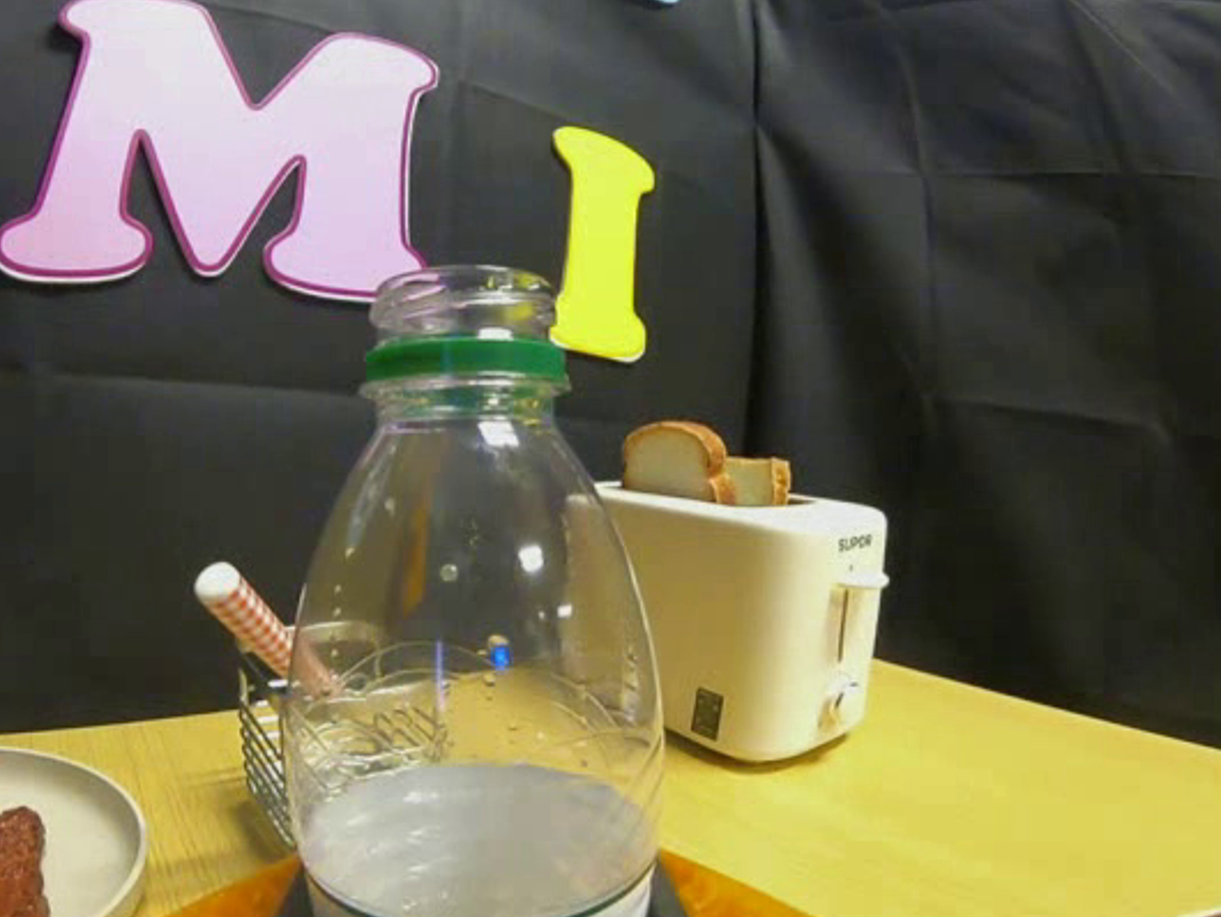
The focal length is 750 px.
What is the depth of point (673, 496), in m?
0.467
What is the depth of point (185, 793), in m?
0.359
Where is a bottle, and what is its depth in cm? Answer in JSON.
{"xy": [471, 708], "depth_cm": 10.0}
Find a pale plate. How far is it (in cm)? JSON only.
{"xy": [63, 789], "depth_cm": 30.8}
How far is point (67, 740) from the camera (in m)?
0.401
